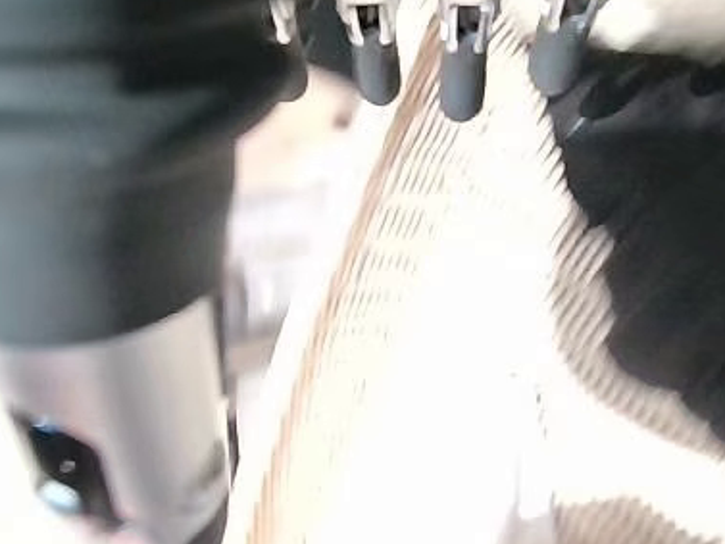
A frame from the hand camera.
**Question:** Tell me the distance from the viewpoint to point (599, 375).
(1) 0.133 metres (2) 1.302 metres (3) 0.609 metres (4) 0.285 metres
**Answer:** 4

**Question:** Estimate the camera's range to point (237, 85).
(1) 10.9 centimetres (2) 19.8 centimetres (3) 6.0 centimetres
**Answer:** 3

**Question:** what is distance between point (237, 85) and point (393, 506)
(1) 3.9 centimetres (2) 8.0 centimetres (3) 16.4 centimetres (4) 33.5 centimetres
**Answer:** 4

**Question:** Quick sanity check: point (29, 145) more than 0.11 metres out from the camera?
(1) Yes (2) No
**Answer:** 2

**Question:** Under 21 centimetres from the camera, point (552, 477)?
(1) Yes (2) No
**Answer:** 2

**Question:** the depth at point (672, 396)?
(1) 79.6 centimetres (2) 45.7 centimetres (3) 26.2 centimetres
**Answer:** 3

